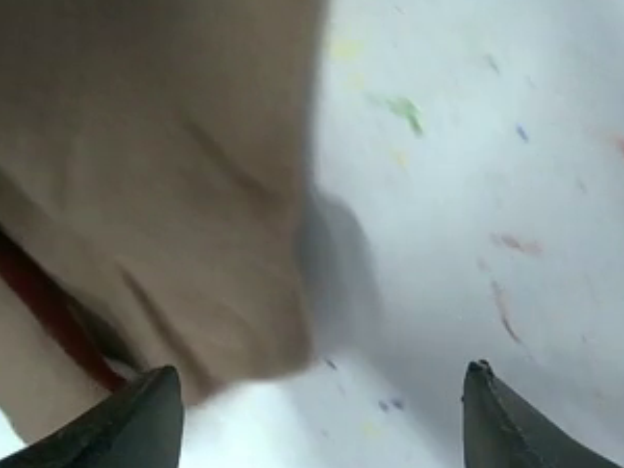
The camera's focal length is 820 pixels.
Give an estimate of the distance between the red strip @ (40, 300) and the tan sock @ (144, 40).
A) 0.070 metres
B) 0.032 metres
A
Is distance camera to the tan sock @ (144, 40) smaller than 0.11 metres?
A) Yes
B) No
B
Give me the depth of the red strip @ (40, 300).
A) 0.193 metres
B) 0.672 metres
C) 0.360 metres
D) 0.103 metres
A
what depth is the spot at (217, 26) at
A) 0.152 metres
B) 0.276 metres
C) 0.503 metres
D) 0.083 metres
A
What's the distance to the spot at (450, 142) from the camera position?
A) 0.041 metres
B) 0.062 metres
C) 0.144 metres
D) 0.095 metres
C
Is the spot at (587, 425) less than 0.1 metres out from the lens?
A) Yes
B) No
B
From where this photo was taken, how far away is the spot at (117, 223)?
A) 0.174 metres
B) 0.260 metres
A
